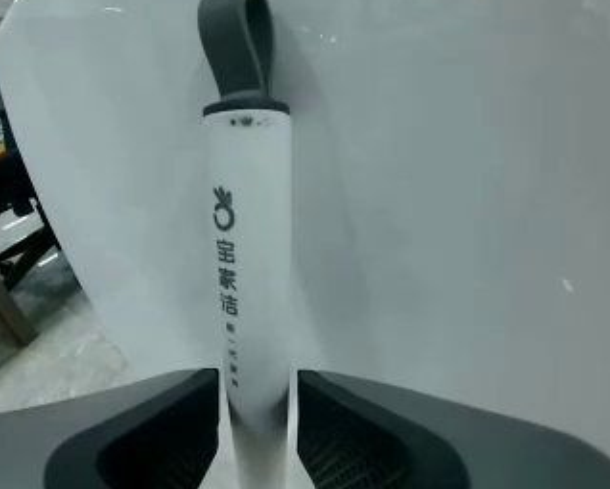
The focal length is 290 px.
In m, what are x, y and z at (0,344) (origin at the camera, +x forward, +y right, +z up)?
(0.499, -0.787, -0.290)

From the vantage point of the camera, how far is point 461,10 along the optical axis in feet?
0.31

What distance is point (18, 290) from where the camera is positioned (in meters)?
0.69

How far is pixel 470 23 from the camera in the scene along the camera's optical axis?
0.10 meters

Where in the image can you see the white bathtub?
[547, 73]

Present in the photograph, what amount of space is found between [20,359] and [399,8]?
0.89 m

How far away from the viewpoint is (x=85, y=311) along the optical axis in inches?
24.34

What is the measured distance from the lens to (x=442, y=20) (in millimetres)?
98

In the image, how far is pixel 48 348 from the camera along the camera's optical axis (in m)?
0.51

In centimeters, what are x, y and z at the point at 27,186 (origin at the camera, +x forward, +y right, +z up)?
(53.3, -71.0, 13.9)

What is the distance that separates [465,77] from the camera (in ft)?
0.36

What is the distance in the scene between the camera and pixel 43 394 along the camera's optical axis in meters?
0.42

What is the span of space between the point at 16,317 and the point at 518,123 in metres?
0.90

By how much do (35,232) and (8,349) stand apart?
419 mm
